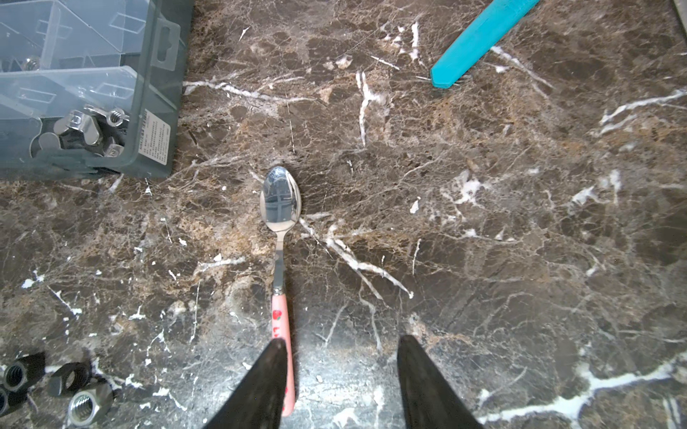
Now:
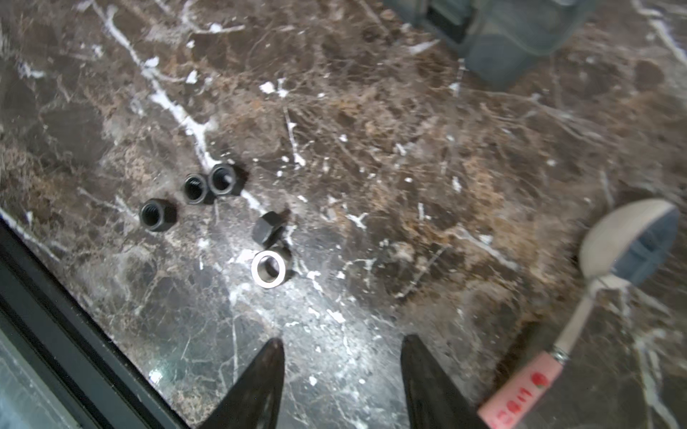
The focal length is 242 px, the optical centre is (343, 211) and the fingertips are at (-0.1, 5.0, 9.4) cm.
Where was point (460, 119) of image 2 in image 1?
[161, 205]
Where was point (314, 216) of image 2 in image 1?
[107, 338]
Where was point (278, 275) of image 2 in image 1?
[93, 407]
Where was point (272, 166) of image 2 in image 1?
[59, 332]
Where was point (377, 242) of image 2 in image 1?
[158, 317]
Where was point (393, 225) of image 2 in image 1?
[161, 298]
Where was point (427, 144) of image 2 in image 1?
[152, 233]
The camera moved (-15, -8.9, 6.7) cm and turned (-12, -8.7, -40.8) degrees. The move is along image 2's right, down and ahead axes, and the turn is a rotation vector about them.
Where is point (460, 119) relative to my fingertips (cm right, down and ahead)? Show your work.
Same point in image 1: (161, 205)
Lens distortion: small
Corrected for the turn = (161, 205) rotated by (12, 8.7, 40.8) degrees = (262, 55)
Disparity in x = 262 - 460 = -198 px
Pixels from centre = 262 - 343 = -81 px
Depth = (focal length · move right - pixels from centre · move ahead) / disparity = (242 · (-15) - (-81) · 6.7) / (-198) = (-3630 - (-542.7)) / (-198) = -3087.3 / (-198) = 15.6 cm
Right of the camera ≈ 7.5 cm
Down from the camera ≈ -5.6 cm
From the fingertips = (right, down, depth) - fingertips = (7.5, -5.6, 15.6) - (-0.1, 5.0, 9.4) = (7.6, -10.6, 6.2) cm
Between the fingers? no
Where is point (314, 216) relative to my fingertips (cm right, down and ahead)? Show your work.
Same point in image 1: (107, 338)
Lens distortion: small
Corrected for the turn = (107, 338) rotated by (12, 8.7, 40.8) degrees = (165, 128)
Disparity in x = 165 - 314 = -149 px
Pixels from centre = 165 - 343 = -178 px
Depth = (focal length · move right - pixels from centre · move ahead) / disparity = (242 · (-15) - (-178) · 6.7) / (-149) = (-3630 - (-1192.6)) / (-149) = -2437.4 / (-149) = 16.4 cm
Right of the camera = (x - centre x) · depth / focal length = (314 - 343) · 16.4 / 242 = -2.0 cm
Down from the camera = (y - centre y) · depth / focal length = (216 - 211) · 16.4 / 242 = 0.3 cm
From the fingertips = (right, down, depth) - fingertips = (-2.0, 0.3, 16.4) - (-0.1, 5.0, 9.4) = (-1.9, -4.7, 7.0) cm
Between the fingers? no
